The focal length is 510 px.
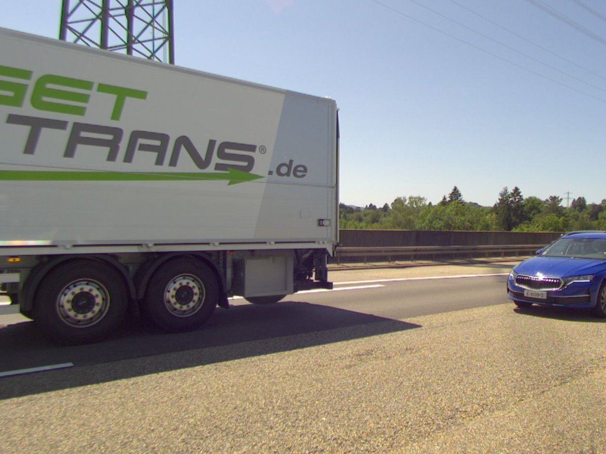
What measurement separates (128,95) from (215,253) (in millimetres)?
2561

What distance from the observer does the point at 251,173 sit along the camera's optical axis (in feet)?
26.4

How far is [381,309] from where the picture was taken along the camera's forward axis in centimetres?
937

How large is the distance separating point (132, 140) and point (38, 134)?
1044mm

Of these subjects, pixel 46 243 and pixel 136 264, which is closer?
pixel 46 243

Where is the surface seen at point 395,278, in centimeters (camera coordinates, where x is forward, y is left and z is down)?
(1560, -287, 154)

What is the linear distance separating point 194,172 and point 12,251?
237cm

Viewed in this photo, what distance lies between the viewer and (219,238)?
775 centimetres

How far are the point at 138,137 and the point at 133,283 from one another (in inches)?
77.2

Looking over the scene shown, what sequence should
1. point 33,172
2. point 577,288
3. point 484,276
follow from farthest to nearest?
point 484,276 → point 577,288 → point 33,172

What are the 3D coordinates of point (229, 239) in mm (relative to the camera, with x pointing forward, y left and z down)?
(7829, 1075, 177)

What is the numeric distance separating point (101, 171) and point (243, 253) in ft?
8.52

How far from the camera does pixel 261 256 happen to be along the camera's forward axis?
888cm

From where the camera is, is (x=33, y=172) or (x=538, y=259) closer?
(x=33, y=172)

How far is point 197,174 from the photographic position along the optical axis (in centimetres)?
755

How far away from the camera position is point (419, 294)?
37.8 feet

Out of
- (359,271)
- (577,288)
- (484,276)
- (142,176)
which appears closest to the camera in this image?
(142,176)

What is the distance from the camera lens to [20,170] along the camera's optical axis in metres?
6.39

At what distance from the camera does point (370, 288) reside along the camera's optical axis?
12.7 meters

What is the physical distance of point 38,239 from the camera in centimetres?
647

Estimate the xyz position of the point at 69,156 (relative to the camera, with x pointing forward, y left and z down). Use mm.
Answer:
(6635, 2808, -827)

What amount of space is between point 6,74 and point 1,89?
186mm

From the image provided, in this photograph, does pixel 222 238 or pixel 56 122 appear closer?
pixel 56 122
